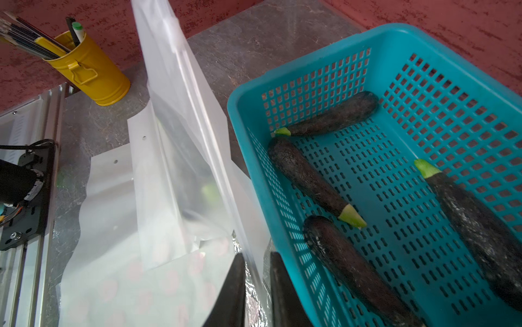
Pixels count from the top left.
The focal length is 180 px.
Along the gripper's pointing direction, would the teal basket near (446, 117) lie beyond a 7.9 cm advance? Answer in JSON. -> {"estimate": true}
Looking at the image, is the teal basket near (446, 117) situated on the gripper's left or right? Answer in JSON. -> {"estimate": "right"}
